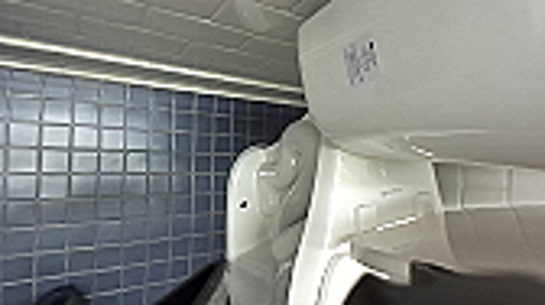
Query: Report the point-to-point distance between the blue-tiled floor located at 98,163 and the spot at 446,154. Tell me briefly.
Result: The distance is about 25.5 in.
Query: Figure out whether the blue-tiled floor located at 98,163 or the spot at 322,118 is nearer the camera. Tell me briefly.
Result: Going with the spot at 322,118.
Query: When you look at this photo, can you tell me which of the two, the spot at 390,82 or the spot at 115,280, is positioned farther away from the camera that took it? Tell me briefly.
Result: The spot at 115,280, by depth.
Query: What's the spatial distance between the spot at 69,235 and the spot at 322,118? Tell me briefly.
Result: 22.7 in
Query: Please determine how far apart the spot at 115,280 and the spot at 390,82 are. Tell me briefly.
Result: approx 26.7 in
